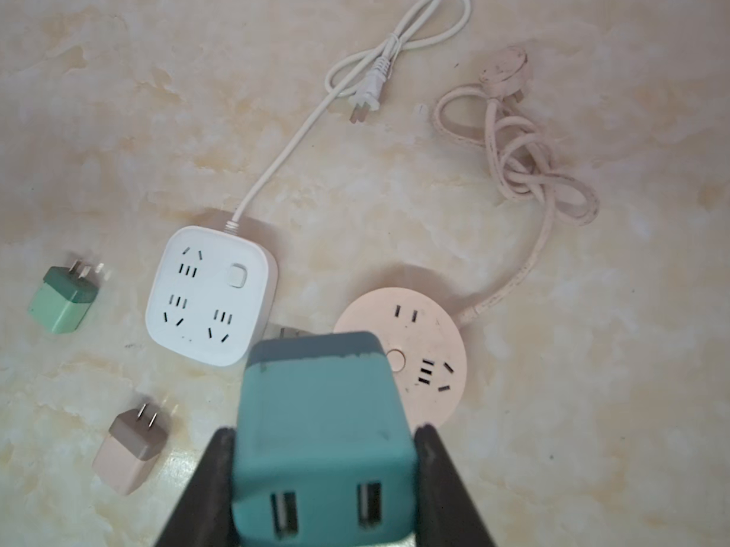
Return the name of the smaller real object: the white socket block seen at <214, 282> or the teal plug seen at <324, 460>.
Answer:
the teal plug
compared to the teal plug, is the white socket block seen at <214, 282> farther from or closer to the camera?
Answer:
farther
The teal plug is the destination. Which way should the white socket block seen at <214, 282> be pushed: left or right?
Answer:
right
